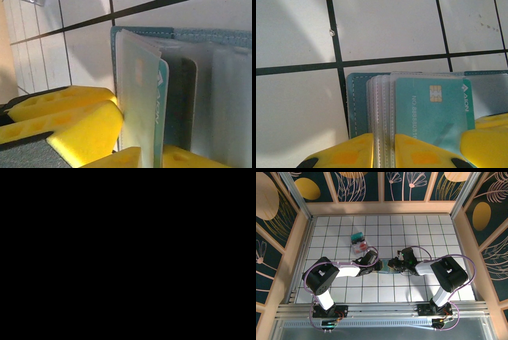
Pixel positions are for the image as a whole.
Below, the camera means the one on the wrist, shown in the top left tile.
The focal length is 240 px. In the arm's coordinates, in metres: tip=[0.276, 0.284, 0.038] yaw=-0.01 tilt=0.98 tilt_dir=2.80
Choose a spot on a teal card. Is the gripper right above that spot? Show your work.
Teal card: at (162, 86)
Where the gripper would land: (149, 158)
Offset right in the picture: about 0.012 m
Offset up in the picture: about 0.032 m
Picture right, in the arm's axes = (cos(yaw), sin(yaw)) = (cos(-0.01), sin(-0.01)) = (1.000, -0.010)
Picture up, in the arm's axes = (-sin(yaw), cos(yaw)) = (0.010, 1.000)
Move = offset right * picture right + offset up * picture up = 0.012 * (1.000, -0.010) + 0.032 * (0.010, 1.000) = (0.012, 0.032) m
Goal = tip + move = (0.276, 0.284) + (0.012, 0.032) = (0.288, 0.316) m
Length of the move = sqrt(0.012^2 + 0.032^2) = 0.034 m
Lined up (within 0.02 m)? 0.034 >= 0.02, so no
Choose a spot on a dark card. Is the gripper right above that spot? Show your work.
Dark card: at (183, 98)
Where the gripper would land: (149, 158)
Offset right in the picture: about 0.002 m
Offset up in the picture: about 0.021 m
Picture right, in the arm's axes = (cos(yaw), sin(yaw)) = (cos(-0.01), sin(-0.01)) = (1.000, -0.010)
Picture up, in the arm's axes = (-sin(yaw), cos(yaw)) = (0.010, 1.000)
Move = offset right * picture right + offset up * picture up = 0.002 * (1.000, -0.010) + 0.021 * (0.010, 1.000) = (0.002, 0.021) m
Goal = tip + move = (0.276, 0.284) + (0.002, 0.021) = (0.278, 0.305) m
Length of the move = sqrt(0.002^2 + 0.021^2) = 0.021 m
Lined up (within 0.02 m)? 0.021 >= 0.02, so no
